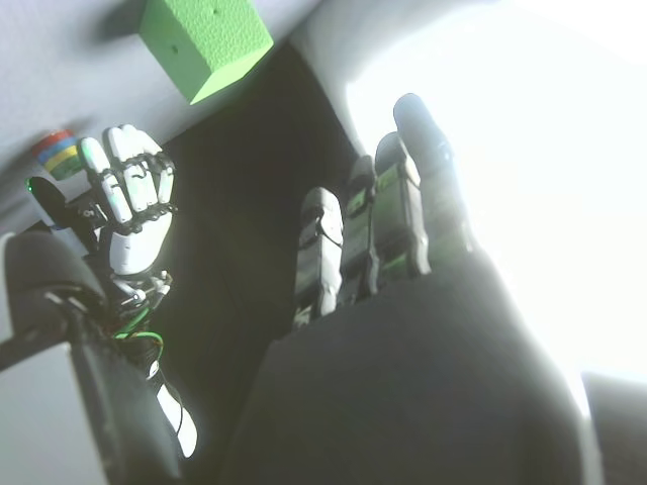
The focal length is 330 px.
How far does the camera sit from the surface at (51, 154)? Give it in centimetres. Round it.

32

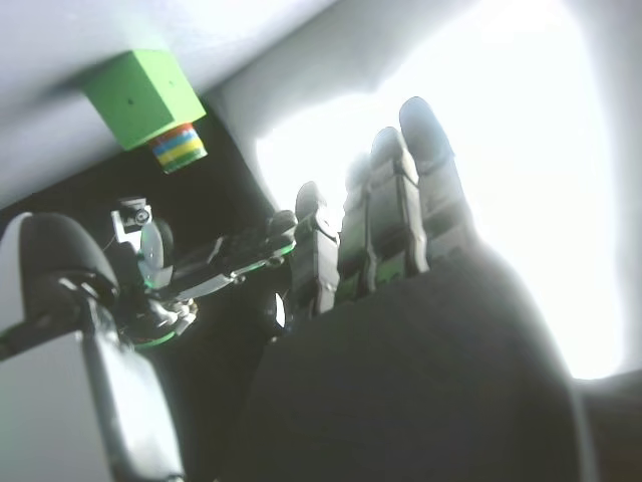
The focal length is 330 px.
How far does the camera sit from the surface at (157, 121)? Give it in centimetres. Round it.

29

